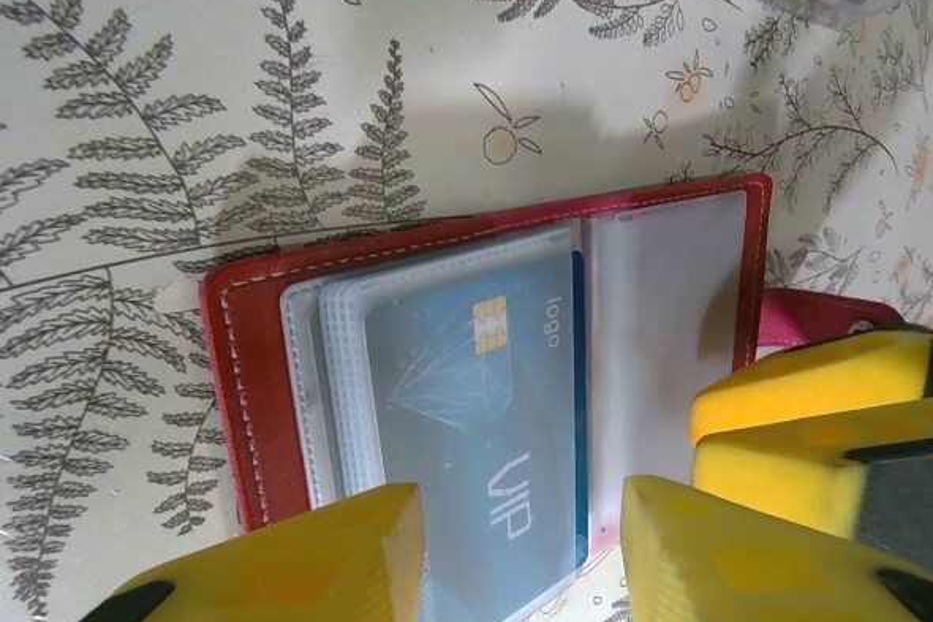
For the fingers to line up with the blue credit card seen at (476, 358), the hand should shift 9 mm to the left.
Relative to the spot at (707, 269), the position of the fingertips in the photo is lower.
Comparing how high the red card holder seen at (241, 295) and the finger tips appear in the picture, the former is higher.
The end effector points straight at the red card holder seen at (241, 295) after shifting 45 mm to the left and 27 mm up.
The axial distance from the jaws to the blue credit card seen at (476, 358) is 36 mm.
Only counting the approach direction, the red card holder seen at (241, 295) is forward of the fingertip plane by 18 mm.
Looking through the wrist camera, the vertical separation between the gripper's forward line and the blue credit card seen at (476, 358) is 4 mm up.
